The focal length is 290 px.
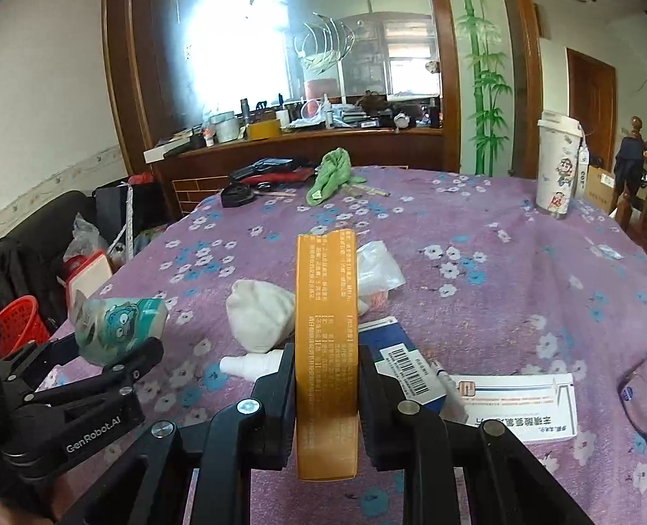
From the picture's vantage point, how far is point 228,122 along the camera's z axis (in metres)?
0.925

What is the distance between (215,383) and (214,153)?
924 mm

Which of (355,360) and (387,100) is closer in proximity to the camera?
(355,360)

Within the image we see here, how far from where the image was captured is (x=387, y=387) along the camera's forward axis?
3.35 inches

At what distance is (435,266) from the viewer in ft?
0.997

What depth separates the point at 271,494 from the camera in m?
0.126

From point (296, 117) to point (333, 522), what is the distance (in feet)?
3.219

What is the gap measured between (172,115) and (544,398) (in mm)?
1556

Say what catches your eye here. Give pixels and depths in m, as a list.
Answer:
- orange box [327, 353]: 0.097 m
- flat white box [515, 399]: 0.140 m
- blue-and-white carton [403, 367]: 0.159 m

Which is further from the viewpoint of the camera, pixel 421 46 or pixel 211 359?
pixel 421 46

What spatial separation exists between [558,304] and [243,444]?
0.996ft

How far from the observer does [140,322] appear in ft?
0.554

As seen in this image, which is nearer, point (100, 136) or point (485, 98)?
point (485, 98)

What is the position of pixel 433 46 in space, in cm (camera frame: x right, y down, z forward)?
(34.5, -69.6, 66.2)

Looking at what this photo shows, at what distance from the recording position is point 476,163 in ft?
2.670

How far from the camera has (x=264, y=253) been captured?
0.366 meters

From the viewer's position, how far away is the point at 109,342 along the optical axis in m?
0.159

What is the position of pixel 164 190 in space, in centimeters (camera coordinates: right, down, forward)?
(-75.4, -35.1, 118.1)
